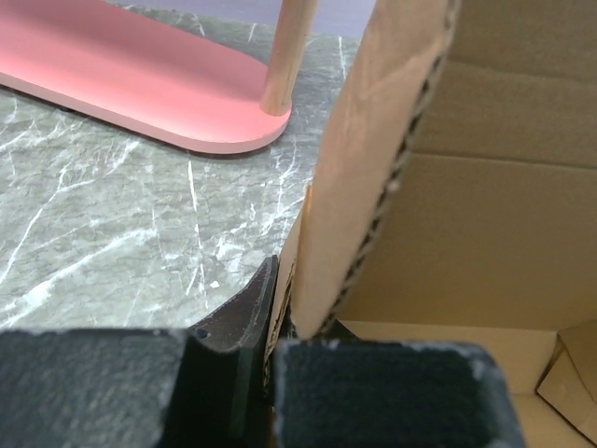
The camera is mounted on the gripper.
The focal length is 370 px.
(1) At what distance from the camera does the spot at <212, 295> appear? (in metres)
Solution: The camera sees the spot at <212, 295> at a depth of 0.287 m.
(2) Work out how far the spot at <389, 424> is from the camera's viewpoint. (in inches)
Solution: The spot at <389, 424> is at a depth of 1.2 in.
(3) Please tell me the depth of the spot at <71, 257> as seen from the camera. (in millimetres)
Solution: The range from the camera to the spot at <71, 257> is 275 mm.
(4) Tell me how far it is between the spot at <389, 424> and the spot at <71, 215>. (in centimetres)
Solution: The spot at <389, 424> and the spot at <71, 215> are 32.8 cm apart.
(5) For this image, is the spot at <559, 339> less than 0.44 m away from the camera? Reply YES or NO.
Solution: YES
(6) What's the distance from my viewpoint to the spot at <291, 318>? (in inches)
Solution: The spot at <291, 318> lies at roughly 3.4 in from the camera.
